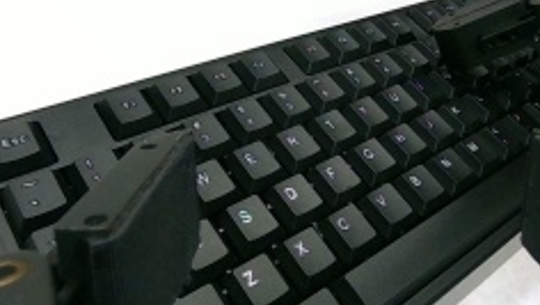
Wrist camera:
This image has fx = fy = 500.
- Distance from camera to point (511,186): does it exceed 9.1 centimetres? Answer yes or no.
- yes
- distance camera the keyboard at (296,161)
- about 17.9 centimetres
- Compute the depth of point (56,131) in camera coordinates.
- about 17.3 centimetres
